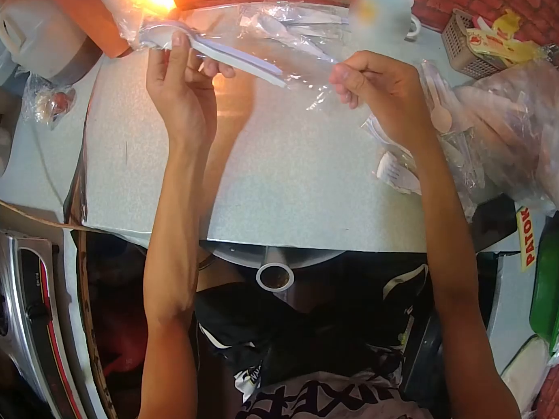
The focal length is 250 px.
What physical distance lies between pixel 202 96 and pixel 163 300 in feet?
0.868

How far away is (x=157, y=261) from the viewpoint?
0.285m

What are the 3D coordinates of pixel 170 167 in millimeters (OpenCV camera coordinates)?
(-123, -47, 258)

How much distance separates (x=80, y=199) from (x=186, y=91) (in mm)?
302

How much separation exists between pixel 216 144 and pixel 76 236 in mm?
302

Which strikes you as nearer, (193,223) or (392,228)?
(193,223)

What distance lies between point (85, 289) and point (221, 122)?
1.277 ft

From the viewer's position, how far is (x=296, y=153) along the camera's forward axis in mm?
337

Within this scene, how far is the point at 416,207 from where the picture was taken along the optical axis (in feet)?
1.087

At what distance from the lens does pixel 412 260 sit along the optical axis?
545 mm

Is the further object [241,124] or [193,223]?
[241,124]

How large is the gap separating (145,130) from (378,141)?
0.358 meters

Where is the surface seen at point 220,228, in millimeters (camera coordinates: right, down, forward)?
(-80, 27, 336)

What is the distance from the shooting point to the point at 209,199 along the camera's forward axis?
0.335m

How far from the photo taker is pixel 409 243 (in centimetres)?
33.3

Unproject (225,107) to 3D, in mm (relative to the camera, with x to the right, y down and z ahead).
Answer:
(-80, -152, 342)

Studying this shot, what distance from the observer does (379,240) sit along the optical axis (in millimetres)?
333

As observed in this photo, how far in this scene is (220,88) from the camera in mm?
343

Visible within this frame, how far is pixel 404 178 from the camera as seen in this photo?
322 mm

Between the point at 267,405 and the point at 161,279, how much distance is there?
8.67 inches
